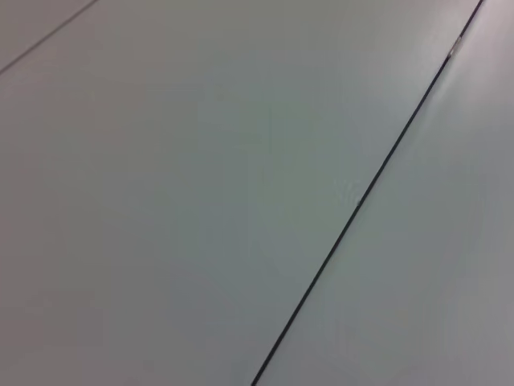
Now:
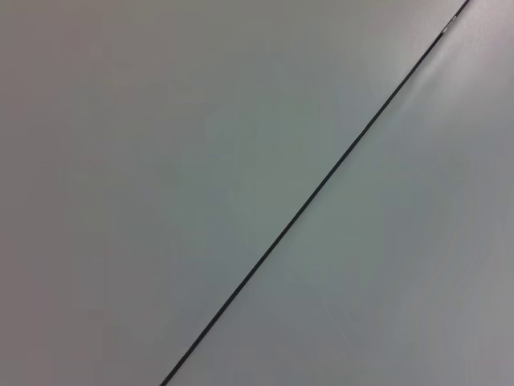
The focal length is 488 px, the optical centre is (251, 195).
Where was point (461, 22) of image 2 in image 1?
[466, 41]
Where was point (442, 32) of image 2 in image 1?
[449, 55]
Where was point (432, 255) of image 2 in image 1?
[469, 279]
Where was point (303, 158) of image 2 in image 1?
[328, 197]
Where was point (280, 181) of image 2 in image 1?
[309, 223]
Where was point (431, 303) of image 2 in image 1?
[475, 328]
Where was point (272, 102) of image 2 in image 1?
[291, 147]
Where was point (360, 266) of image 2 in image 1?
[398, 299]
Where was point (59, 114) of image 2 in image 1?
[95, 187]
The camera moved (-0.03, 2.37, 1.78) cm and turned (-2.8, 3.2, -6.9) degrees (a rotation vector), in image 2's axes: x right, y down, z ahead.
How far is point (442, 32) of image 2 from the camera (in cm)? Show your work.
Match in image 1: (449, 55)
Lens distortion: small
With the camera's turn undone = (449, 55) rotated by (2.8, -3.2, 6.9) degrees = (437, 55)
Parallax in y = 55 - 32 = 23 px
Pixels from centre = 55 - 195 = -140 px
Depth = (focal length * move down - pixels from centre * move ahead) / parallax = (488 * 2.37 - (-140) * 1.78) / 23 = (1156.56 - (-249.2)) / 23 = 1405.76 / 23 = 61.1 cm
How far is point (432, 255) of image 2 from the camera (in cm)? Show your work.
Match in image 1: (469, 279)
Lens distortion: small
With the camera's turn undone = (469, 279) rotated by (2.8, -3.2, 6.9) degrees = (426, 276)
Parallax in y = 276 - 255 = 21 px
Pixels from centre = 276 - 195 = 81 px
Depth = (focal length * move down - pixels from centre * move ahead) / parallax = (488 * 2.37 - 81 * 1.78) / 21 = (1156.56 - 144.18) / 21 = 1012.38 / 21 = 48.2 cm
